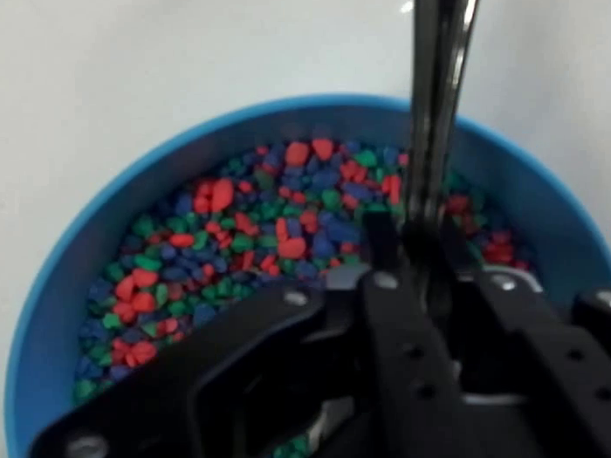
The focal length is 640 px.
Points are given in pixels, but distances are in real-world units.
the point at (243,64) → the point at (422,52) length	9cm
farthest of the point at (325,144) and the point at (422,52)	the point at (325,144)
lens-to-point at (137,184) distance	16cm
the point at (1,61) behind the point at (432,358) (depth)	11cm
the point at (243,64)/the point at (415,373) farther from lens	the point at (243,64)
